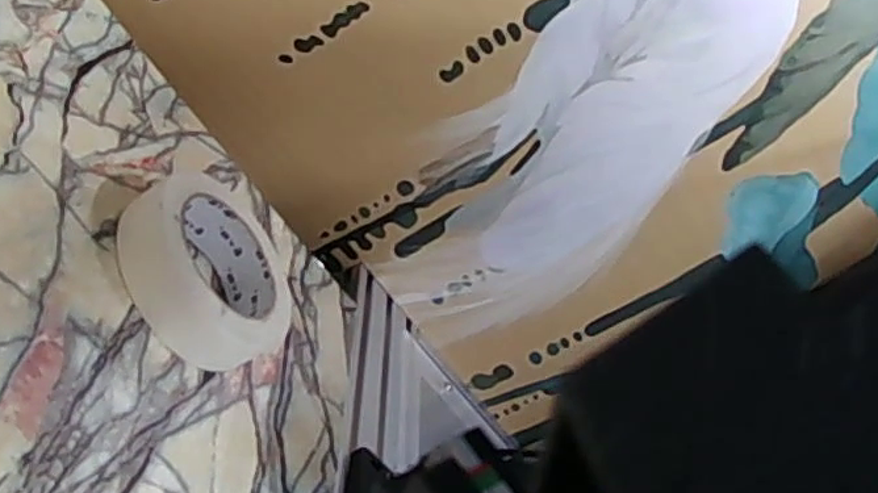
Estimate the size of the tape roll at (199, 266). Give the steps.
Actual size ≈ 11.2 cm
Edges: (144, 193), (261, 354)
Apparent size = sqrt((261 - 144)^2 + (354 - 193)^2) = 199 px
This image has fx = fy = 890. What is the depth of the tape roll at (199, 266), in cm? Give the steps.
Distance = focal length * actual size / apparent size = 890 * 11.2 / 199 = 50.1 cm
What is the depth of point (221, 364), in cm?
48.8
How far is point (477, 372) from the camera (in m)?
0.83
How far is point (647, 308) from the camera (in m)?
0.80
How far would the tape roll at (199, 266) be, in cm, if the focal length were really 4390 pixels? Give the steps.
Distance = focal length * actual size / apparent size = 4390 * 11.2 / 199 = 247.1 cm
